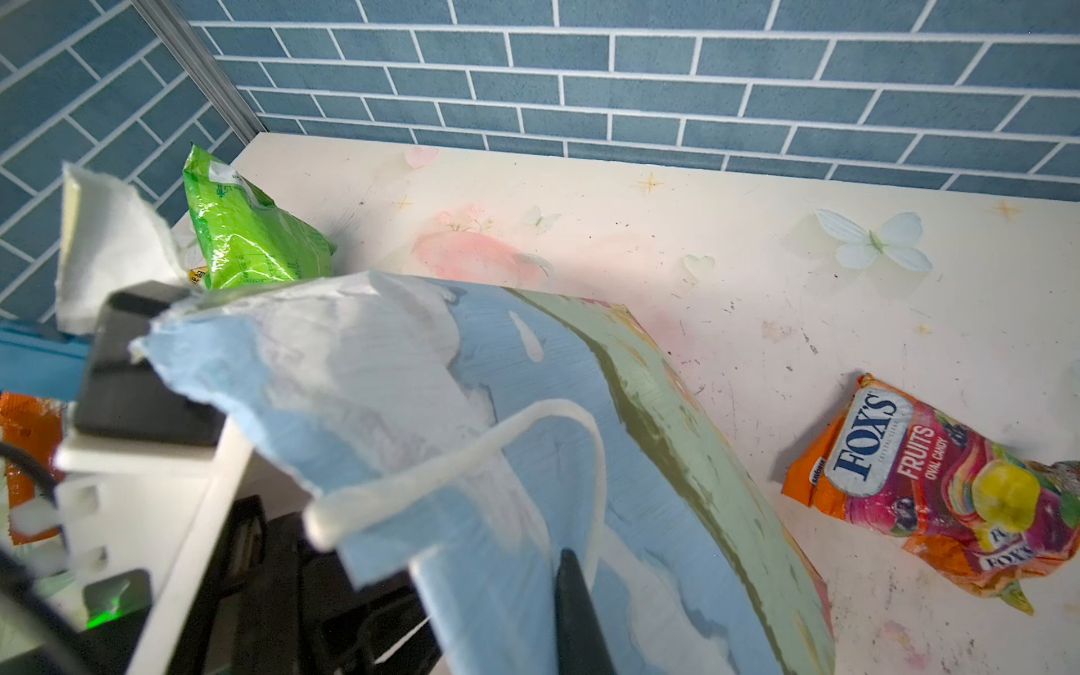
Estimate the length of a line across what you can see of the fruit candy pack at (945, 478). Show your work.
True span ≈ 9.5 cm
Opposite edges: (914, 554), (967, 426)
Span in the image = √((967 − 914)² + (554 − 426)²) = 139 px
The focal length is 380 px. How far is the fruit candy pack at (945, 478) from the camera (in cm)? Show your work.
Distance = focal length × true span ÷ span in the image = 380 × 9.5 ÷ 139 = 26.0 cm
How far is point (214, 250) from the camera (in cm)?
33.6
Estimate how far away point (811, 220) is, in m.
0.437
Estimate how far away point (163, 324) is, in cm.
7.1
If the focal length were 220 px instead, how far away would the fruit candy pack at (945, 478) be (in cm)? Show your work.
Distance = focal length × true span ÷ span in the image = 220 × 9.5 ÷ 139 = 15.0 cm
